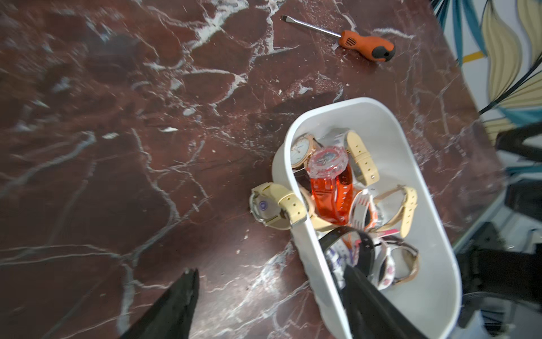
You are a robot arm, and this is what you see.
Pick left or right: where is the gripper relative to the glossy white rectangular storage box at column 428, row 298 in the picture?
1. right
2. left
2. left

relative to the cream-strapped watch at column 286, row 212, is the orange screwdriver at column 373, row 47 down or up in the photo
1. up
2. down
1. up

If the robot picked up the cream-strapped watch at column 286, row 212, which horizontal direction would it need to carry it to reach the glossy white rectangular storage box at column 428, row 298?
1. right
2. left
1. right

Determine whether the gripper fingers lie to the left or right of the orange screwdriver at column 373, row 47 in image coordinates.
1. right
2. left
2. left

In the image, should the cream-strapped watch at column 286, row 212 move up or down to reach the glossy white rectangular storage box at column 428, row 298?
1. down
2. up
1. down

